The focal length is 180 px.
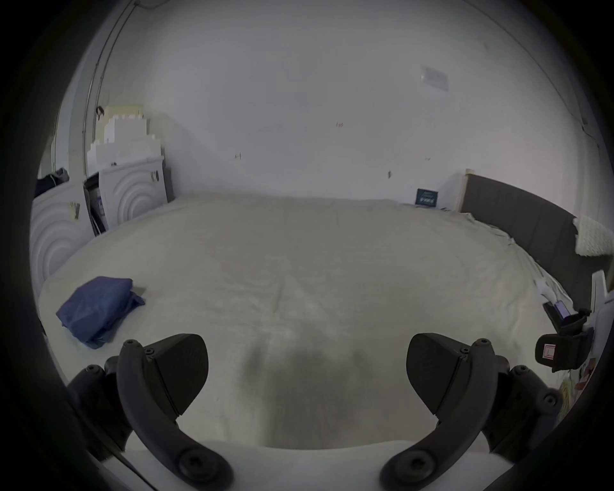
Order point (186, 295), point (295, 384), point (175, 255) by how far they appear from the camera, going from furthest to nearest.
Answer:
point (175, 255) → point (186, 295) → point (295, 384)

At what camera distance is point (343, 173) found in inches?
41.37

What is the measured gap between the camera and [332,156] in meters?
1.012

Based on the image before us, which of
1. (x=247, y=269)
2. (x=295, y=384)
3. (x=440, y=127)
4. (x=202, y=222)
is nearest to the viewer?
(x=295, y=384)

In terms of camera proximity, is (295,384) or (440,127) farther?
(440,127)

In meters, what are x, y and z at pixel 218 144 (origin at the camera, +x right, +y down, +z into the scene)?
(-0.604, -0.686, 1.008)

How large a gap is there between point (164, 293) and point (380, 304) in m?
0.419

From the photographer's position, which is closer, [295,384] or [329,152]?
[295,384]

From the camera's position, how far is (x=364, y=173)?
1.038 metres

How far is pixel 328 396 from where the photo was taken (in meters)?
0.164

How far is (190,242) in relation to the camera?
0.471m

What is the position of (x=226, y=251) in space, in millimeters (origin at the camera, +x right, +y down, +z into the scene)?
(-208, 14, 436)

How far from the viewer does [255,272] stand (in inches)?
14.46

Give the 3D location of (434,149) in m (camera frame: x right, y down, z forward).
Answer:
(0.843, -0.646, 0.902)

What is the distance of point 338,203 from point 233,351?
831mm

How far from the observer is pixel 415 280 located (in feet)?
1.173

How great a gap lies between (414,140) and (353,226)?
0.860 metres

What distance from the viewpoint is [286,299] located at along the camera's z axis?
12.05 inches

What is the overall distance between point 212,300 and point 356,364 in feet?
0.846

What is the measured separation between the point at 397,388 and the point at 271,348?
177mm

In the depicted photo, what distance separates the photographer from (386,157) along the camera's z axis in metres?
0.979

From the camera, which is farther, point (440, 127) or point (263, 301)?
point (440, 127)
